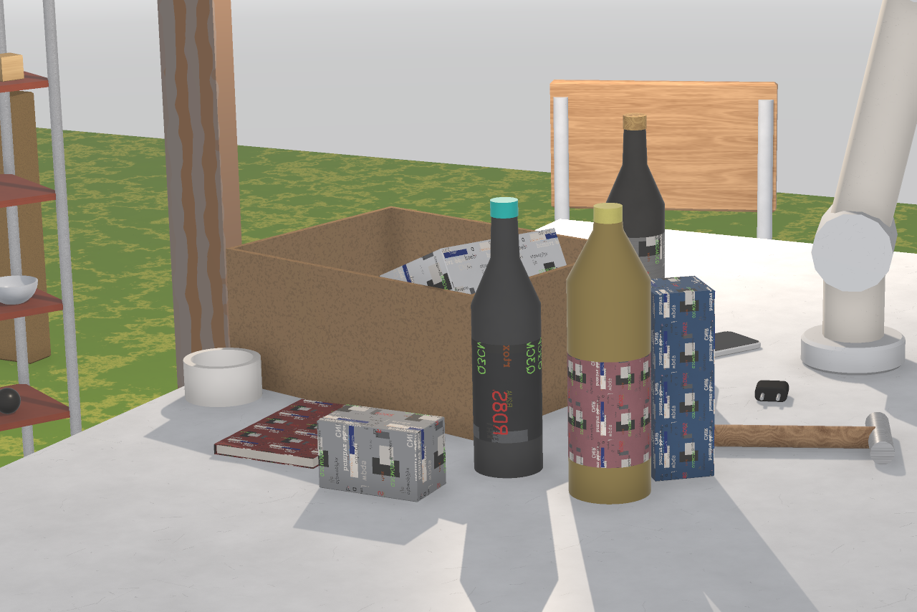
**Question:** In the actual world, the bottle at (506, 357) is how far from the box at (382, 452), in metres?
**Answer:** 0.17

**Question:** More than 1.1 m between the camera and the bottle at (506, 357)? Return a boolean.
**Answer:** True

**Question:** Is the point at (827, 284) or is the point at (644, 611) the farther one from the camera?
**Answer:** point at (827, 284)

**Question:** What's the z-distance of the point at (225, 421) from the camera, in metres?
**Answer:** 2.86

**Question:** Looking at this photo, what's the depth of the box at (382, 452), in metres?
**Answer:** 2.58

